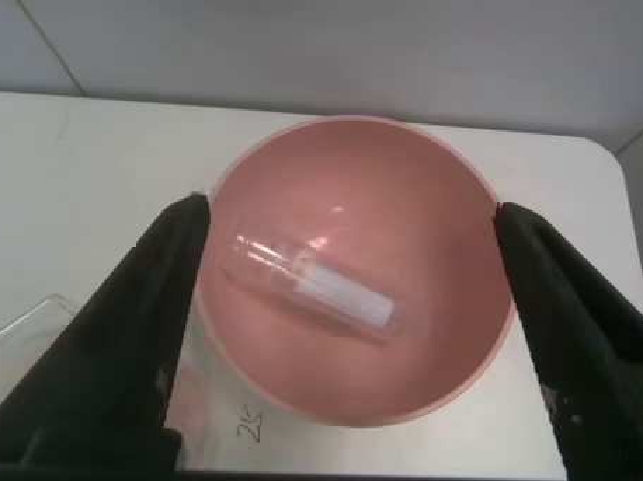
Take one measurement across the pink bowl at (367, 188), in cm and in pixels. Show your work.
Real size ≈ 15.0 cm
Edges: (324, 117), (374, 425)
Size in pixels = √((374 - 324)² + (425 - 117)²) = 312 px
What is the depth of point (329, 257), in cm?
26.5
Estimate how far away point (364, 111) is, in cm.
31.9
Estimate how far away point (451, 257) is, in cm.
24.9
